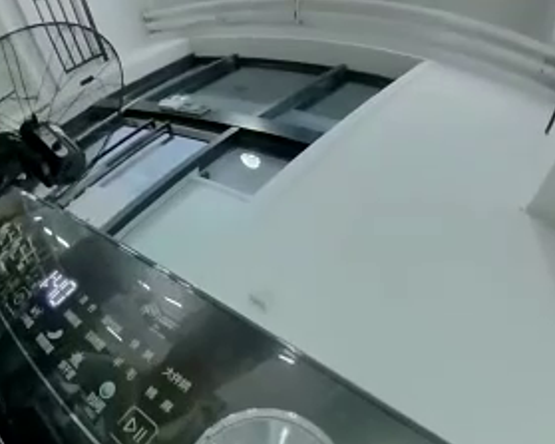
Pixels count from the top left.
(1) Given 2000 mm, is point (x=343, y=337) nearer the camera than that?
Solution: yes
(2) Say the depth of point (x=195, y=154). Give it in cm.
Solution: 246.5
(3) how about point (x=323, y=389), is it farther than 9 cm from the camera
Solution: yes
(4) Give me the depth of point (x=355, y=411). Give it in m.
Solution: 0.112
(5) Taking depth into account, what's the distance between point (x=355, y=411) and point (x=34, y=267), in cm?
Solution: 23.1
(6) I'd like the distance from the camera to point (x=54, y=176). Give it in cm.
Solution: 87.5
